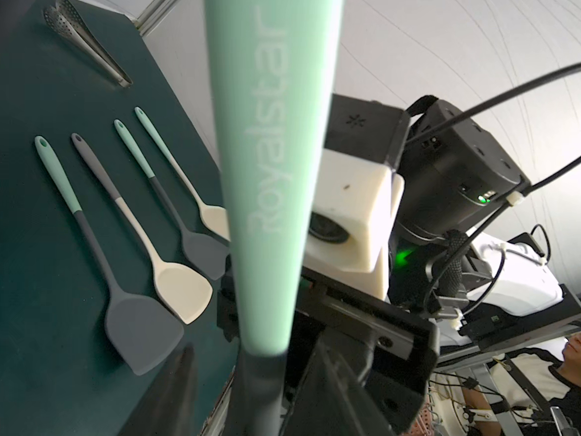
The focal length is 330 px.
Is the spatula at (144, 330) to your left, gripper-wise? Answer in JSON.
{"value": true}
Would the spatula at (144, 330) remain out ahead of the end effector after it moves 10 centimetres forward? Answer in JSON.
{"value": true}
